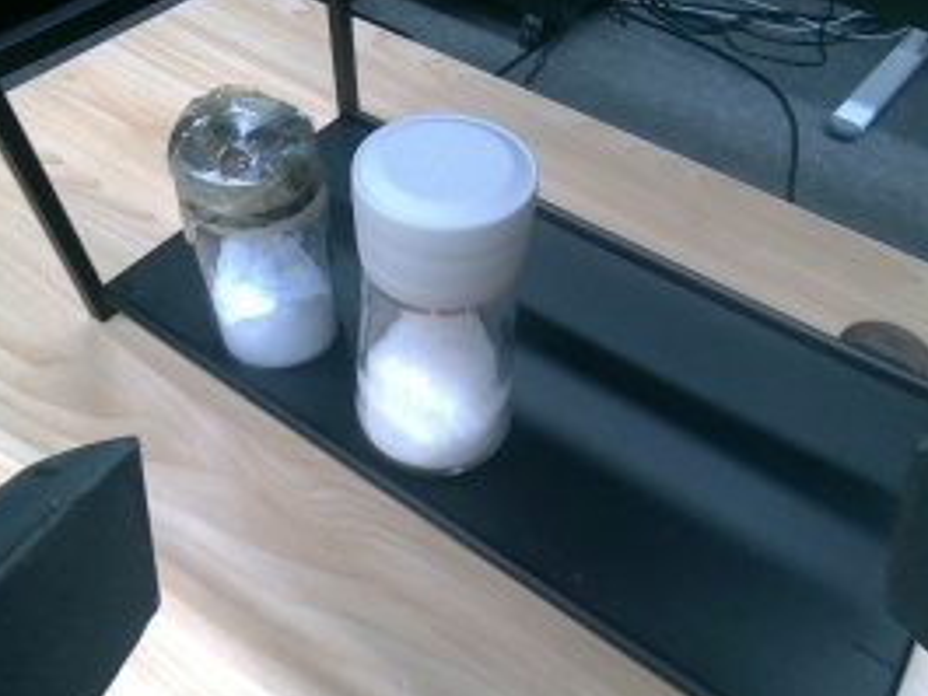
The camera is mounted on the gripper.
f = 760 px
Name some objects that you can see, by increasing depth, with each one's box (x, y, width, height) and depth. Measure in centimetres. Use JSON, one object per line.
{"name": "glass salt shaker", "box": [350, 112, 189, 364], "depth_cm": 22.2}
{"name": "glass salt shaker", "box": [168, 87, 168, 280], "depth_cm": 27.6}

